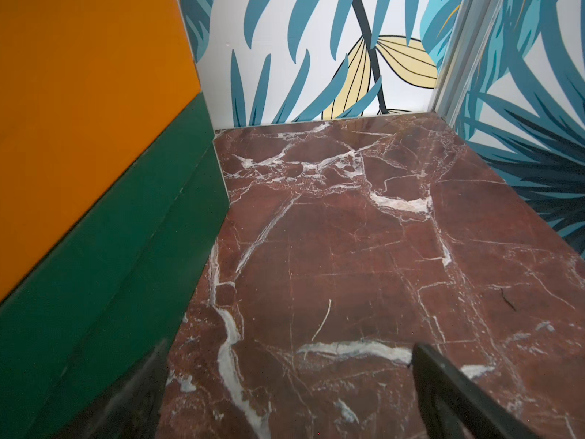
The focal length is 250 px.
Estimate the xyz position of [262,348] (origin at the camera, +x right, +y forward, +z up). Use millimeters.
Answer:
(-22, 182, -88)

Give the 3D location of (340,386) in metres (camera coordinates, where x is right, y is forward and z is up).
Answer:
(0.032, 0.165, -0.103)

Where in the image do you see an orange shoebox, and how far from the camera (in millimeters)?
[58, 113], 93 millimeters

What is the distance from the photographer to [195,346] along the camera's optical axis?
7.28 inches

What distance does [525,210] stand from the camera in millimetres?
257

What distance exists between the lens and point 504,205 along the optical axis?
0.264 metres

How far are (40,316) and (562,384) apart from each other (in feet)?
0.933

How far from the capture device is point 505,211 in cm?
25.8

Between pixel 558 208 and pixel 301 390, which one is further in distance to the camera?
pixel 558 208

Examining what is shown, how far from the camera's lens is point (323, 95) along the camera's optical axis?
1.379 feet

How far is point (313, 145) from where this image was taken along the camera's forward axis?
358 mm

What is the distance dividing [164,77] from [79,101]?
63 mm

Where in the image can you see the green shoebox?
[104,266]

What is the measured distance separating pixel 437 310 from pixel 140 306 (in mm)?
211

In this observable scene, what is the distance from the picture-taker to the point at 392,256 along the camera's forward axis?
0.751 feet

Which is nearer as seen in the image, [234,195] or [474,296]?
[474,296]

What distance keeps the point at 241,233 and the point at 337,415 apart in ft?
0.535

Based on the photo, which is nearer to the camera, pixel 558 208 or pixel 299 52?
pixel 558 208

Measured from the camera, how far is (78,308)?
10.8 centimetres
